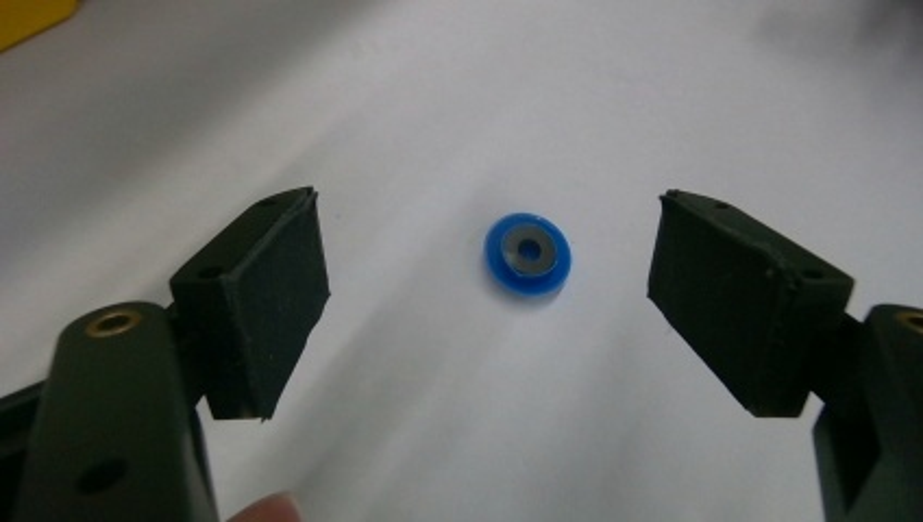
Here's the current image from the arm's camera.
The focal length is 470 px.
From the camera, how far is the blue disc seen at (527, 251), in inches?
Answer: 6.2in, roughly.
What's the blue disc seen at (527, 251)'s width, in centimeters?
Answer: It's about 2.8cm across.
